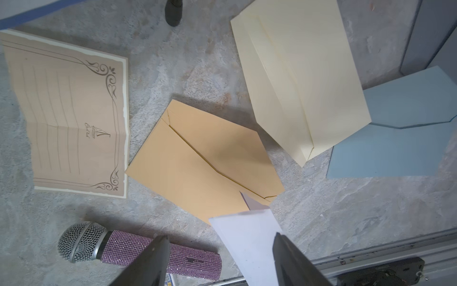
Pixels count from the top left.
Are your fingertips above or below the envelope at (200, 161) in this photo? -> below
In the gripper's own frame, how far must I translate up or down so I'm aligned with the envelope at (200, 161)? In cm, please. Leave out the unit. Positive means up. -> -3.4
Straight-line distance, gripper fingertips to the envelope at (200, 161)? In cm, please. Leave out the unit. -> 15.1
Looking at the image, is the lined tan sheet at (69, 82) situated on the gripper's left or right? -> left
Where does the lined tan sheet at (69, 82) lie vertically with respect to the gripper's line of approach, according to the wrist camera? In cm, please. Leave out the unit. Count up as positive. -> 7.0
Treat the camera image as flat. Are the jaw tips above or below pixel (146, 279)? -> above
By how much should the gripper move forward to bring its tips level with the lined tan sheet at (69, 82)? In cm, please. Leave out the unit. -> 14.2
